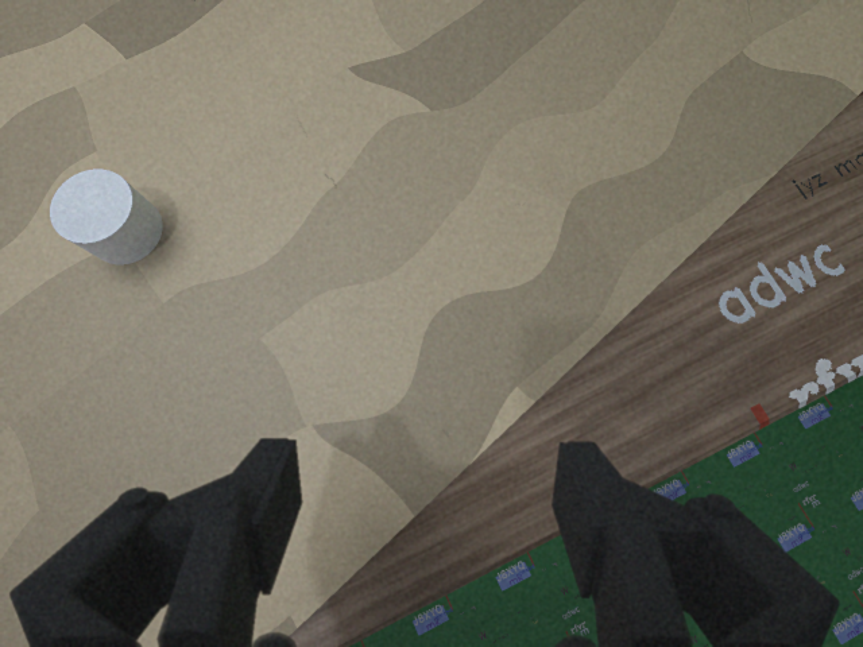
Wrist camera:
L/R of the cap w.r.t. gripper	left
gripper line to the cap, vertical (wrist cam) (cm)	up: 4
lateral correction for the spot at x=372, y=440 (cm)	left: 2
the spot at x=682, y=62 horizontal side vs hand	right
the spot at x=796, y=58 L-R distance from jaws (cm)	right: 15
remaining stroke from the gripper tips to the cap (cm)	7
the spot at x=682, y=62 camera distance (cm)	20
